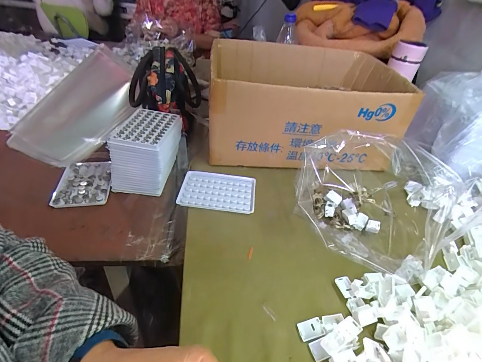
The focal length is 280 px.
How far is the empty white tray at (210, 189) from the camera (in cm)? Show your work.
Edges: (181, 187), (254, 196)
Actual span ≈ 13.4 cm
Apparent span = √((254 − 181)² + (196 − 187)²) = 74 px
Depth = focal length × actual span / apparent span = 280 × 13.4 / 74 = 50.7 cm
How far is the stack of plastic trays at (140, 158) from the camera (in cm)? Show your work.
Edges: (144, 108), (144, 195)
Actual span ≈ 16.9 cm
Apparent span = 195 − 108 = 87 px
Depth = focal length × actual span / apparent span = 280 × 16.9 / 87 = 54.4 cm
